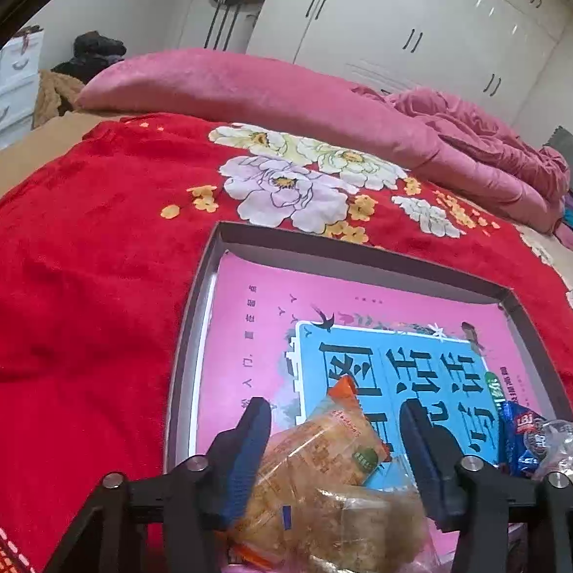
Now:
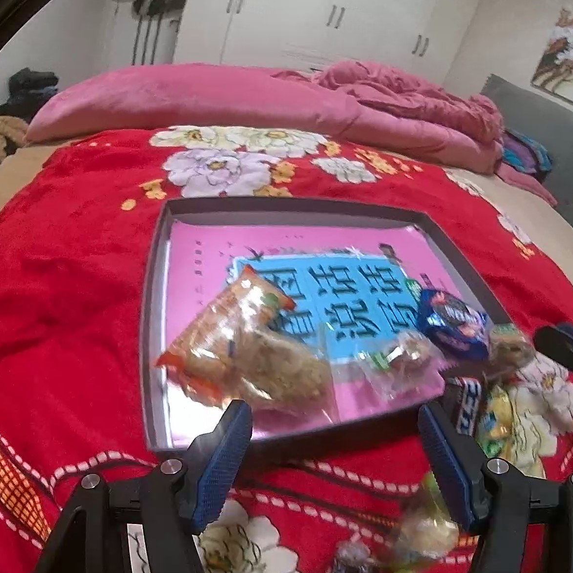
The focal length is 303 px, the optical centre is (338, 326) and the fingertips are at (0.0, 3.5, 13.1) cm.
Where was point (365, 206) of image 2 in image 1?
[452, 272]
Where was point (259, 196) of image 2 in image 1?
[338, 240]
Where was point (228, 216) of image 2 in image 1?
[294, 258]
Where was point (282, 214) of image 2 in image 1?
[359, 268]
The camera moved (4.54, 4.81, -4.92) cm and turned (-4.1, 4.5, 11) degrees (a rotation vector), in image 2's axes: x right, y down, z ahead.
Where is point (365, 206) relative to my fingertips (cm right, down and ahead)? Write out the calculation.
Same point in image 1: (452, 272)
Lens distortion: too large to triangulate
Depth ≈ 32.6 cm
Right of the camera ≈ 3.1 cm
Down from the camera ≈ -13.8 cm
Offset = (right, down, depth) - fingertips = (3.1, -13.8, 32.6) - (0.0, 3.5, 13.1) = (3.1, -17.3, 19.5) cm
Would the fingertips close on that exact spot? no
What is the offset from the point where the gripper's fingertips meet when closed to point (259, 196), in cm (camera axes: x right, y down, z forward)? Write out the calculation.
Same point in image 1: (338, 240)
Lens distortion: too large to triangulate
Depth ≈ 27.3 cm
Right of the camera ≈ -7.8 cm
Down from the camera ≈ -12.9 cm
Offset = (right, down, depth) - fingertips = (-7.8, -12.9, 27.3) - (0.0, 3.5, 13.1) = (-7.8, -16.4, 14.2) cm
Would the fingertips close on that exact spot? no
